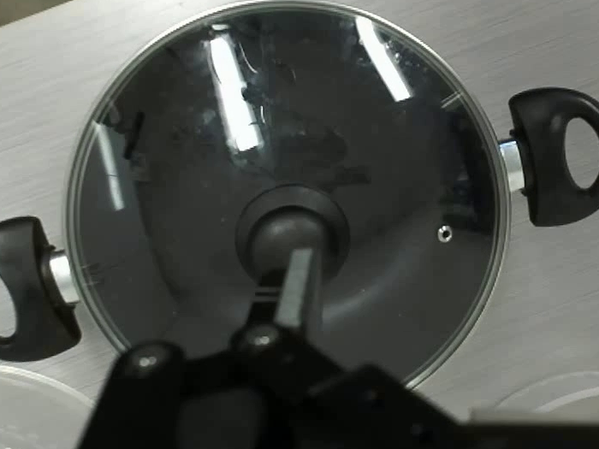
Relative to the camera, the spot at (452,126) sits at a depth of 0.348 m.
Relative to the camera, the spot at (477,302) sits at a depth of 0.367 m.
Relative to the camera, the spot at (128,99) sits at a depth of 0.355 m.
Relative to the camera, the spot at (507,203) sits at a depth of 0.349 m.
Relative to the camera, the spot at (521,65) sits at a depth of 0.438 m.
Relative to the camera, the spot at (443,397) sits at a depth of 0.499 m.
